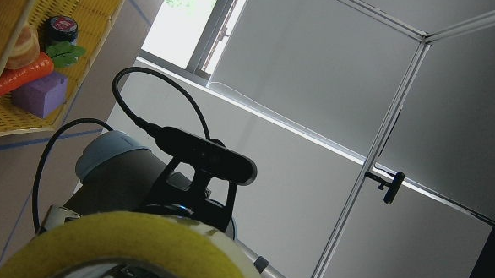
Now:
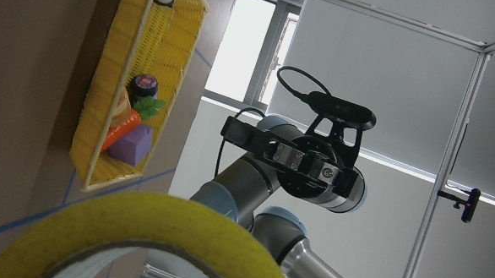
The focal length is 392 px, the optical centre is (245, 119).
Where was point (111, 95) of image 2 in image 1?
[10, 30]
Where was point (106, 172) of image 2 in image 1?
[4, 121]
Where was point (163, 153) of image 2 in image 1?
[88, 111]
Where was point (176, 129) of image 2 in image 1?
[104, 87]
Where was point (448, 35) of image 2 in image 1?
[393, 20]
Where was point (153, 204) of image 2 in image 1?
moved
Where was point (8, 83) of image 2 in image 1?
out of view
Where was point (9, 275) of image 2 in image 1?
on the gripper
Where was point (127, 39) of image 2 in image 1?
out of view
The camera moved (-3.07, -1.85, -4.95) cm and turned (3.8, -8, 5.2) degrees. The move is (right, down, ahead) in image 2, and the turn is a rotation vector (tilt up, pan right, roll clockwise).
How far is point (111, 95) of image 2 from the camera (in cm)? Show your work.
Match in image 1: (10, 30)
Lens distortion: small
Corrected for the turn = (10, 30) rotated by (-3.8, 8, -5.2) degrees = (76, 80)
Disparity in x = 76 - 111 = -35 px
Pixels from centre = 76 - 245 = -169 px
Depth = (focal length × move right - pixels from centre × move ahead) / disparity = (392 × (-3.07) - (-169) × (-4.95)) / (-35) = (-1203.44 - 836.55) / (-35) = -2039.99 / (-35) = 58.3 cm
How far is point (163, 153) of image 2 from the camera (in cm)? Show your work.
Match in image 1: (88, 111)
Lens distortion: small
Corrected for the turn = (88, 111) rotated by (-3.8, 8, -5.2) degrees = (149, 148)
Disparity in x = 149 - 163 = -14 px
Pixels from centre = 149 - 245 = -96 px
Depth = (focal length × move right - pixels from centre × move ahead) / disparity = (392 × (-3.07) - (-96) × (-4.95)) / (-14) = (-1203.44 - 475.2) / (-14) = -1678.64 / (-14) = 119.9 cm
